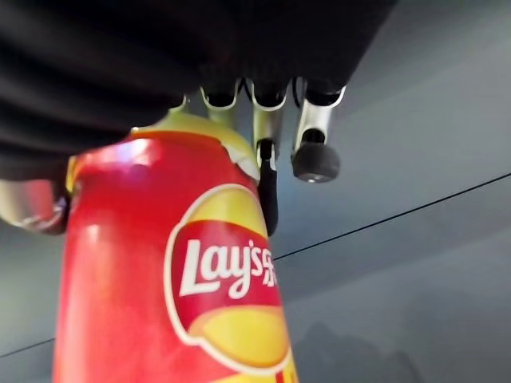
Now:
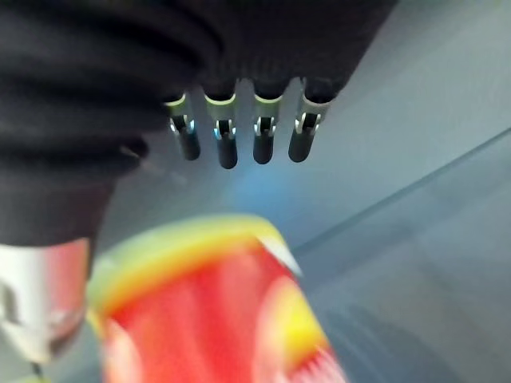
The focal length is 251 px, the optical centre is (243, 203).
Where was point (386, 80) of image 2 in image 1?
[407, 80]
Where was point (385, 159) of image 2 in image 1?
[389, 173]
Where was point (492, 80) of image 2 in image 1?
out of view
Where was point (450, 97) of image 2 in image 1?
[477, 113]
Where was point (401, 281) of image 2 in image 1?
[381, 312]
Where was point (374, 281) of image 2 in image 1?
[351, 307]
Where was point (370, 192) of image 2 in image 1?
[366, 207]
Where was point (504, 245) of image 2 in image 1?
[504, 293]
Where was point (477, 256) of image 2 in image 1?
[471, 300]
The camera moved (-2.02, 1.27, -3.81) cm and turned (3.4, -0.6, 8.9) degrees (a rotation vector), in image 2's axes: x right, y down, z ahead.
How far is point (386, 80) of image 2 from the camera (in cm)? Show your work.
Same point in image 1: (407, 80)
Lens distortion: small
With the camera's turn undone = (407, 80) rotated by (-3.4, 0.6, -8.9) degrees = (386, 74)
Parallax in y = 74 - 80 = -6 px, too small to triangulate
Depth by eye ≈ 30.0 cm
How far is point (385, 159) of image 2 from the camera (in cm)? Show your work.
Same point in image 1: (389, 173)
Lens distortion: small
With the camera's turn undone = (389, 173) rotated by (-3.4, 0.6, -8.9) degrees = (386, 165)
Parallax in y = 165 - 159 = 6 px, too small to triangulate
Depth by eye ≈ 28.9 cm
